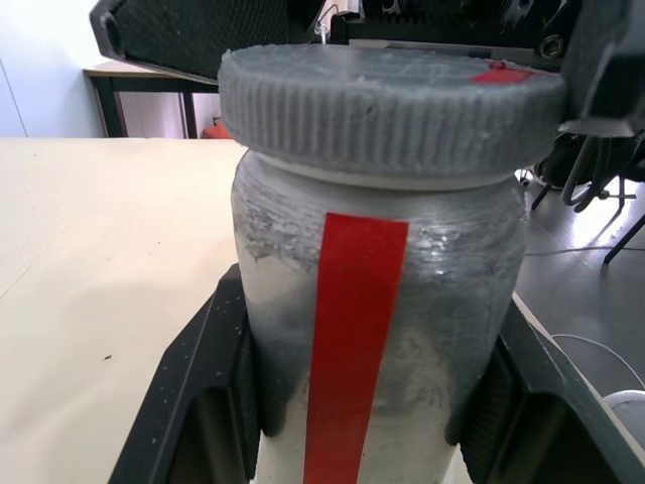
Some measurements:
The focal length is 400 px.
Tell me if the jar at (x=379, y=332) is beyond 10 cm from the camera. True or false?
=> False.
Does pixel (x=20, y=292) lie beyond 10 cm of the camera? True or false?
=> True.
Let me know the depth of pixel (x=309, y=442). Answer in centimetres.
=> About 7 cm.
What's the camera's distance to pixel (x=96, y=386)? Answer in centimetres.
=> About 19 cm.
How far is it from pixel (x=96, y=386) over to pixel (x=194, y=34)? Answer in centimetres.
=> About 19 cm.
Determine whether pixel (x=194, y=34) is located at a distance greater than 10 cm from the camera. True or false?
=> False.
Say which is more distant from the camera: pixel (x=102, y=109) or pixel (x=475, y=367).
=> Pixel (x=102, y=109).
